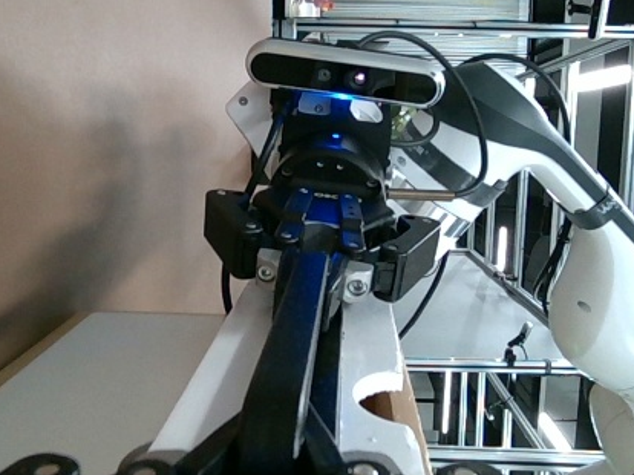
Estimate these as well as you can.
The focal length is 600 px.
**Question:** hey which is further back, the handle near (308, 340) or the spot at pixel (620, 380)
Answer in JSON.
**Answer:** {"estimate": "spot at pixel (620, 380)"}

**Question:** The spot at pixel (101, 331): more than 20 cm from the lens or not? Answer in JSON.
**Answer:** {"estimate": true}

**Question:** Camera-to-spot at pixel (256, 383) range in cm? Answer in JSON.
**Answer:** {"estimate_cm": 12.7}

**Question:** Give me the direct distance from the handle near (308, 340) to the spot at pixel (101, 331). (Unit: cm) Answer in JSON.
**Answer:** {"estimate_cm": 24.5}

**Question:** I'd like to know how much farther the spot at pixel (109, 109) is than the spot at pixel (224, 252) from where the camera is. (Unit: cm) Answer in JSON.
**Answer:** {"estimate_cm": 19.4}

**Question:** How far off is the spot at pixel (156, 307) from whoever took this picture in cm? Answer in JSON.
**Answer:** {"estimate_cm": 56.8}

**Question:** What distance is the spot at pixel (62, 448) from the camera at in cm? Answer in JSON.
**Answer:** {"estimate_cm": 23.2}

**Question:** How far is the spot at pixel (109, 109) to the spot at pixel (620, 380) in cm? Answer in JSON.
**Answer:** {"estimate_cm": 49.9}

